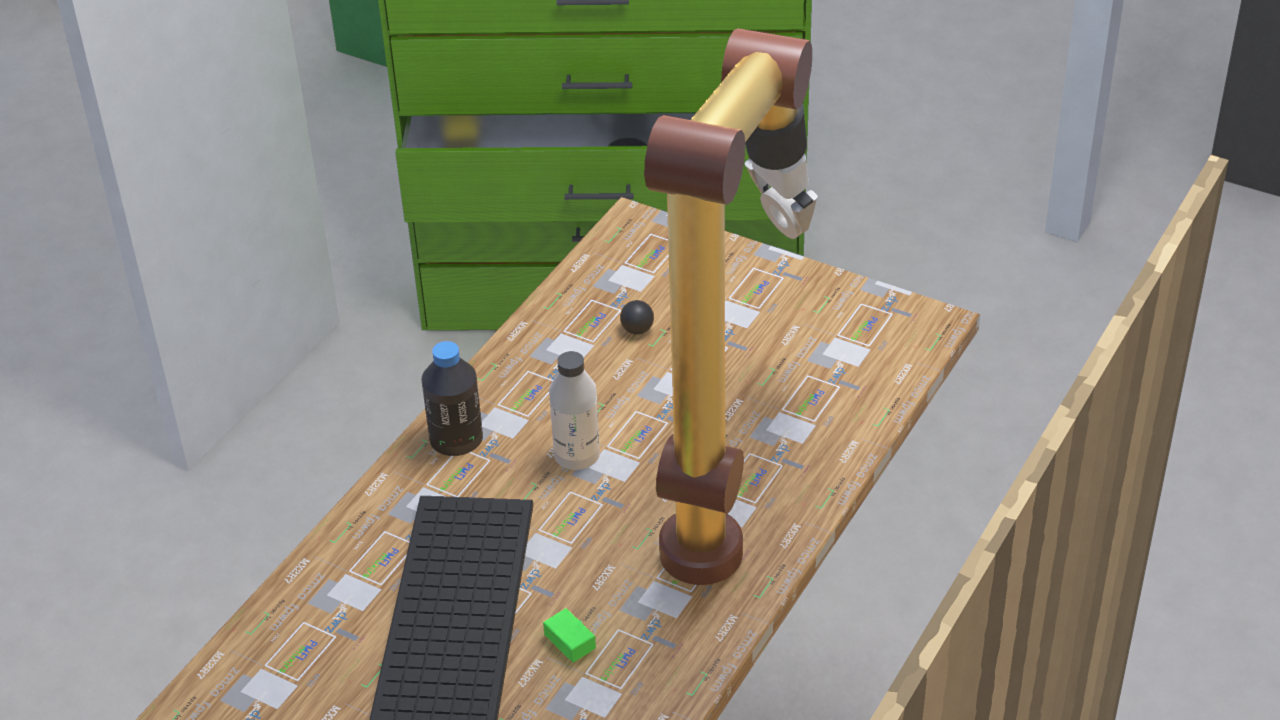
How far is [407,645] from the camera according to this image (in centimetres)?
216.2

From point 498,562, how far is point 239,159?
152.7cm

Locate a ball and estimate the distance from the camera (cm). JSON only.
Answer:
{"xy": [637, 317], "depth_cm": 252.0}

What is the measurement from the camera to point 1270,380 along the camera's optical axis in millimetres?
3827

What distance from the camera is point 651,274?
2636 millimetres

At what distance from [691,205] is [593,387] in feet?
1.513

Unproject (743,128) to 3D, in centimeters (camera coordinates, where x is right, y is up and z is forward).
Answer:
(9.8, 22.0, 194.5)

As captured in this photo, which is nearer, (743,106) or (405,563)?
(743,106)

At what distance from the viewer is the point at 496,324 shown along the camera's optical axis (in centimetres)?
397.1

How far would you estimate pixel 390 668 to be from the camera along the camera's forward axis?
84.22 inches

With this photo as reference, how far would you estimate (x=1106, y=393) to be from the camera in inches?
80.90

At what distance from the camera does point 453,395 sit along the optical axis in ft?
7.656

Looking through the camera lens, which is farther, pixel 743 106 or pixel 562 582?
pixel 562 582

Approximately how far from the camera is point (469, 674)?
213.0 centimetres

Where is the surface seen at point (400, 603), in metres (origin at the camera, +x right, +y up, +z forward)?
(-0.259, -0.263, 2.210)

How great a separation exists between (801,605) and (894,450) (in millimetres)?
1081

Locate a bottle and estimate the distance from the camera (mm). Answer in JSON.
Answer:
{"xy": [451, 402], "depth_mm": 2340}

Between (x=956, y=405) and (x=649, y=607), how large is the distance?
5.569 feet

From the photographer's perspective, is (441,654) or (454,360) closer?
(441,654)
